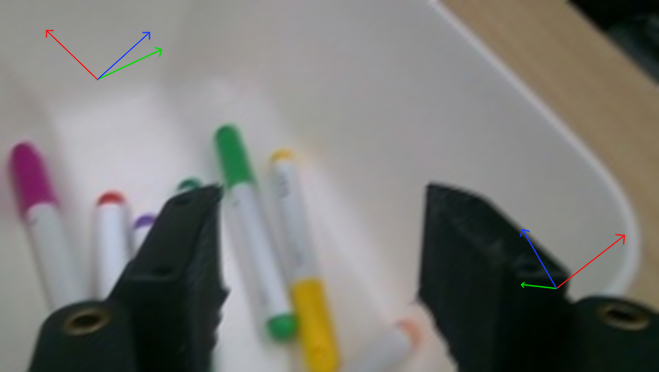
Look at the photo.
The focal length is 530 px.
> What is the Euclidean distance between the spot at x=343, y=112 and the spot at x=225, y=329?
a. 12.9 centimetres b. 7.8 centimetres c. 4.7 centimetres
a.
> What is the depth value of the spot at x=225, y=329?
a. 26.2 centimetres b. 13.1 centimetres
a.
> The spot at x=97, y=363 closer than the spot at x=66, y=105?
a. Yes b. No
a.
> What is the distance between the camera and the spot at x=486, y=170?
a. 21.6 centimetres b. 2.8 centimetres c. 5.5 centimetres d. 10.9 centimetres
a.
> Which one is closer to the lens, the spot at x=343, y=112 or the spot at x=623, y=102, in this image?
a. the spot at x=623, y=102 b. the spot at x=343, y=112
b.
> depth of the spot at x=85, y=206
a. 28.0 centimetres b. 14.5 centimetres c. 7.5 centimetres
a.
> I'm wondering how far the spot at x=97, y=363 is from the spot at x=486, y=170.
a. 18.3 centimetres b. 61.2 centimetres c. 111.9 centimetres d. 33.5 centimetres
a.
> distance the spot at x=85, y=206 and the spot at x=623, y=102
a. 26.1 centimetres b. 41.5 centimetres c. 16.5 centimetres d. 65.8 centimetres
b.
